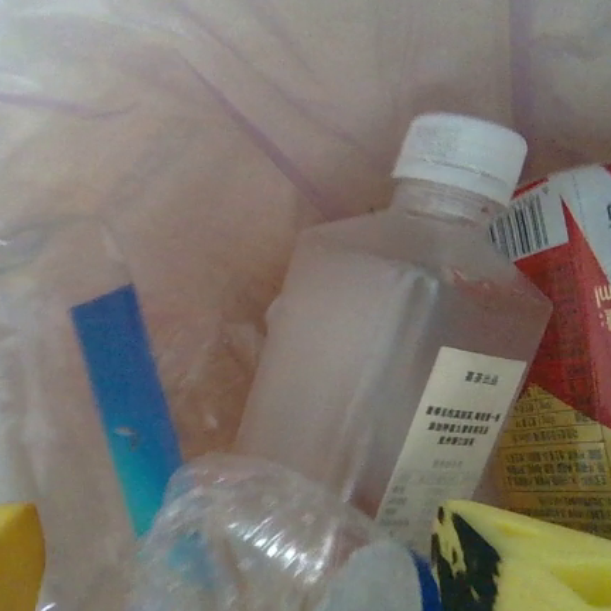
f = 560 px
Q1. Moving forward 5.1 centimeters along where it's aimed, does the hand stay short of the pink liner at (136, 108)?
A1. Yes.

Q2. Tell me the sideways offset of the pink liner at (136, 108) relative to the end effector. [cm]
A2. Left 2.8 centimeters.

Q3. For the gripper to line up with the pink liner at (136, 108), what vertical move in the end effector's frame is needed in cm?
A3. Up 5.7 centimeters.

